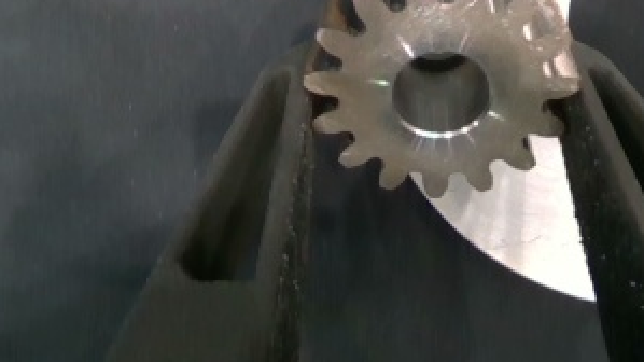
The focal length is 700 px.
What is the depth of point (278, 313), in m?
0.075
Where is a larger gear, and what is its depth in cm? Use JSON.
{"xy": [455, 63], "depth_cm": 11.4}
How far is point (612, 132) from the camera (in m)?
0.098
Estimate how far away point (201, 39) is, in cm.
16.4
